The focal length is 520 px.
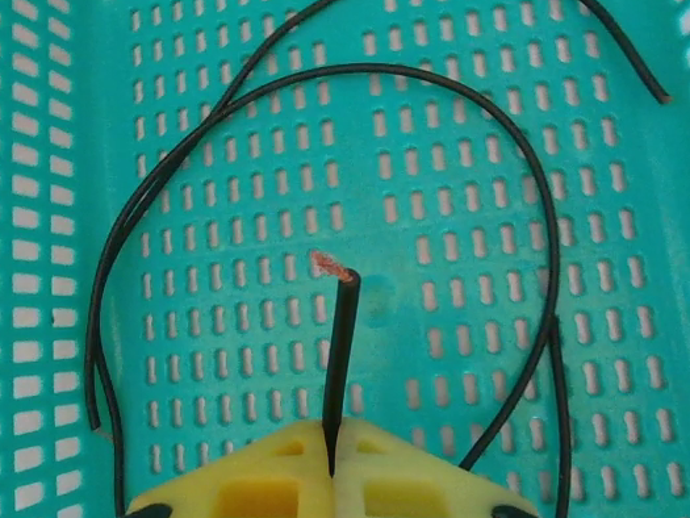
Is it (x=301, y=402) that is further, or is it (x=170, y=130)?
(x=170, y=130)

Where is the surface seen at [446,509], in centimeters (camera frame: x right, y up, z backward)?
(1.3, -3.2, -6.7)

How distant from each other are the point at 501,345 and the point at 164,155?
0.136m

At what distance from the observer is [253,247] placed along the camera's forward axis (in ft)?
0.587

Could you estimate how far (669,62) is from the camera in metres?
0.159

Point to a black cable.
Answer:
(433, 75)

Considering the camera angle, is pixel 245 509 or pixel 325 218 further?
pixel 325 218

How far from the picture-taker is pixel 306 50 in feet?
0.610

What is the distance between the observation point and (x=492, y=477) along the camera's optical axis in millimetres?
157

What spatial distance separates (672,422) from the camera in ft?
0.498

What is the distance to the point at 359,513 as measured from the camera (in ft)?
0.205

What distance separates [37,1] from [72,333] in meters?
0.116

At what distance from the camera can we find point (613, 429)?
0.505 feet

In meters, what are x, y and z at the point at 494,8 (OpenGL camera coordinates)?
(0.051, 0.085, -0.177)

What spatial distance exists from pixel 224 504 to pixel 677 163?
6.23 inches

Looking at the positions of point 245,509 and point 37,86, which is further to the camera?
point 37,86

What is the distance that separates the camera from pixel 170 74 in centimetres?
19.3

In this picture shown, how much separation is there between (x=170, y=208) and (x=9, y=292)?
58 millimetres
